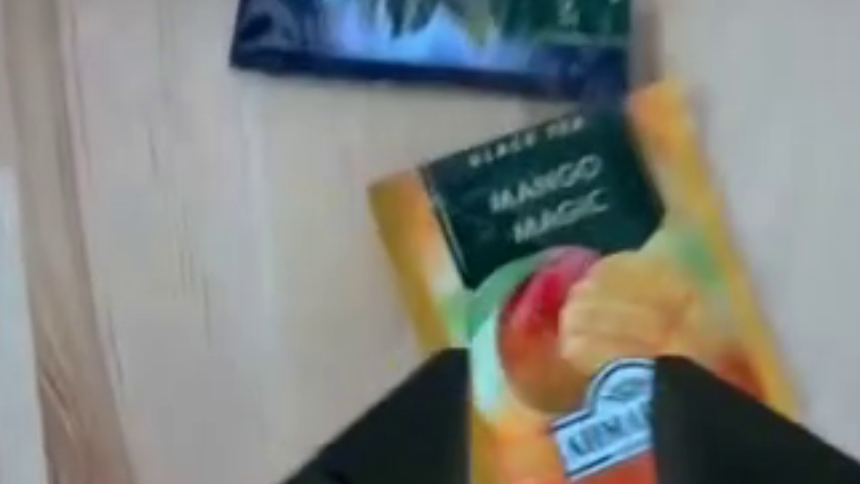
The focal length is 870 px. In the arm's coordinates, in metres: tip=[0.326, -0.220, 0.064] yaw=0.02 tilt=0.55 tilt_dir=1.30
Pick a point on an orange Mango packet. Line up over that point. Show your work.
Orange Mango packet: at (572, 306)
Spot straight below the gripper: (511, 400)
Gap right in the picture ≈ 0.011 m
Gap up in the picture ≈ 0.018 m
Picture right, in the arm's axes = (cos(yaw), sin(yaw)) = (cos(0.02), sin(0.02)) = (1.000, 0.020)
Picture up, in the arm's axes = (-sin(yaw), cos(yaw)) = (-0.020, 1.000)
Move = gap right * picture right + gap up * picture up = 0.011 * (1.000, 0.020) + 0.018 * (-0.020, 1.000) = (0.011, 0.018) m
Goal = tip + move = (0.326, -0.220) + (0.011, 0.018) = (0.337, -0.202) m
Length of the move = sqrt(0.011^2 + 0.018^2) = 0.021 m
Lined up to begin with (within 0.02 m)? 0.021 >= 0.02, so no
